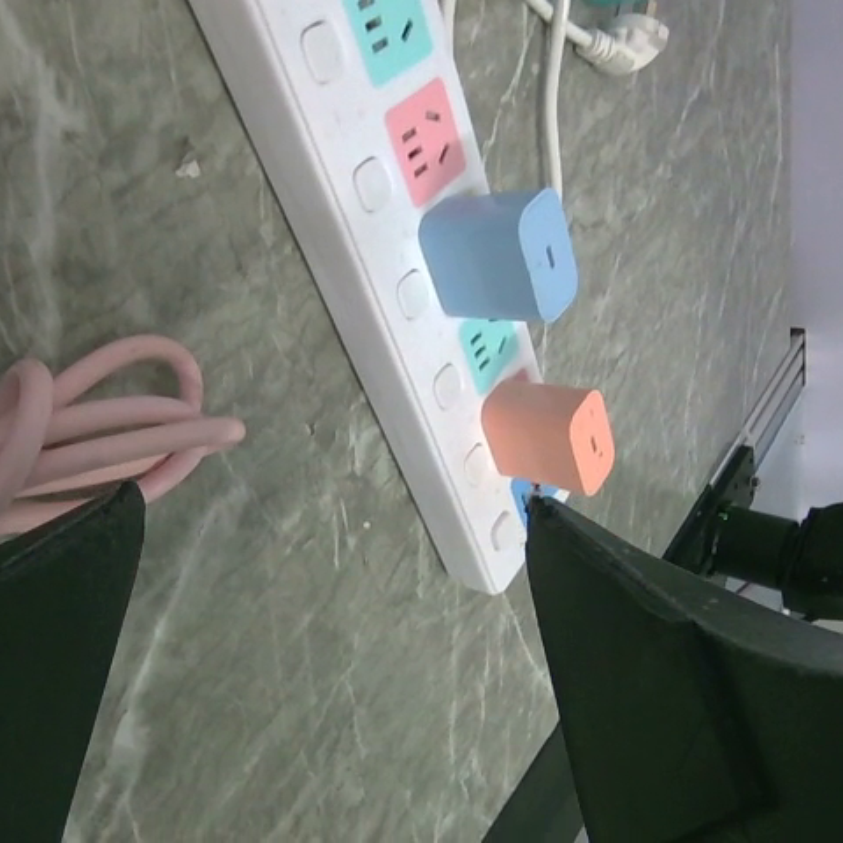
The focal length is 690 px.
Query: Would pushing the white power strip seen at [345, 86] to the left, as seen from the camera, move it toward the blue charger seen at [499, 259]?
Result: no
Query: If someone named the wrong side of the white power strip seen at [345, 86] for the orange plug seen at [547, 431] from the camera's view, which side would the error say: right or left?
Result: left
Query: If this picture were rotated 90 degrees counterclockwise, which of the orange plug seen at [547, 431] or the blue charger seen at [499, 259] would be further left?
Result: the blue charger
